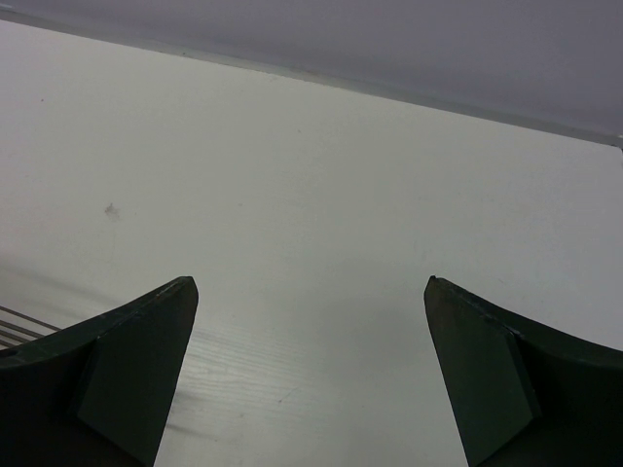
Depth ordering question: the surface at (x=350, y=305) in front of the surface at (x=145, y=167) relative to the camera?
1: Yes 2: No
1: Yes
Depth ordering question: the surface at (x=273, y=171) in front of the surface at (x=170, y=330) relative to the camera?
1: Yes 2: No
2: No
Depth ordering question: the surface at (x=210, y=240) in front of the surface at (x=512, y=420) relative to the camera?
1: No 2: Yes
1: No
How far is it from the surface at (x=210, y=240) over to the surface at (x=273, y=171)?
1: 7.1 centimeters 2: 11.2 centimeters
2: 11.2 centimeters
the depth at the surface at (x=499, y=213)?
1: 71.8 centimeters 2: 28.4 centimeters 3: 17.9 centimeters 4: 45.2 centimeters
4: 45.2 centimeters
